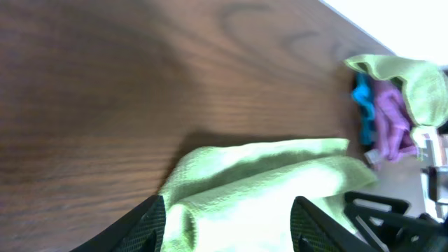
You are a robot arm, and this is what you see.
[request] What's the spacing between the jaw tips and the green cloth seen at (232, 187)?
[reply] The gap is 3.2 inches.
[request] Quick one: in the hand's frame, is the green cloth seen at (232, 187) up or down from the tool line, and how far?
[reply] Shift 1.9 inches down.
